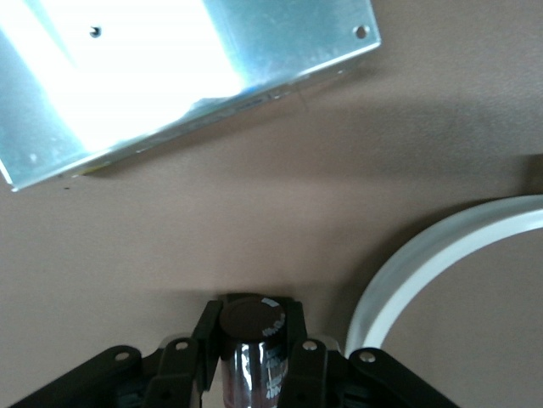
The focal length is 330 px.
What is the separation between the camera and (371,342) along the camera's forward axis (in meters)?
0.14

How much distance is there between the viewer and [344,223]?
0.15 metres

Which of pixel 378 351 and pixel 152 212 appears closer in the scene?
pixel 378 351

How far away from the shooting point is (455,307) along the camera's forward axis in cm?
15.8

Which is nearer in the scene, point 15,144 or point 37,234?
point 15,144

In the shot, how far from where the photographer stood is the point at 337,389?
10.7 centimetres

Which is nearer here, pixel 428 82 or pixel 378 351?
pixel 378 351

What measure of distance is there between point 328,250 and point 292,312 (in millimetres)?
33

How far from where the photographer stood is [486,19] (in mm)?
128

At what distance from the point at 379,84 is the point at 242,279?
0.349 ft

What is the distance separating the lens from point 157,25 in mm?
97

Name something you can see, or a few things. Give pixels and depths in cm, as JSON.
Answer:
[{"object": "dark cylindrical capacitor", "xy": [253, 335], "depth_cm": 12.9}, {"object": "plate", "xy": [170, 76], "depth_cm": 10.1}]

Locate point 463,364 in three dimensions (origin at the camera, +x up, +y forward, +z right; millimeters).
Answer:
(-79, 165, 96)

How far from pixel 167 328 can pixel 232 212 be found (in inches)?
2.78

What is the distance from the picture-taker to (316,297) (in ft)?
0.52

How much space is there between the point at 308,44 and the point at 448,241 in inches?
3.69

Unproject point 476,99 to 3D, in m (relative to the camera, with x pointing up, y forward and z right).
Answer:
(0.045, 0.135, 0.084)

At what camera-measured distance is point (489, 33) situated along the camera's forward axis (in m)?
0.13
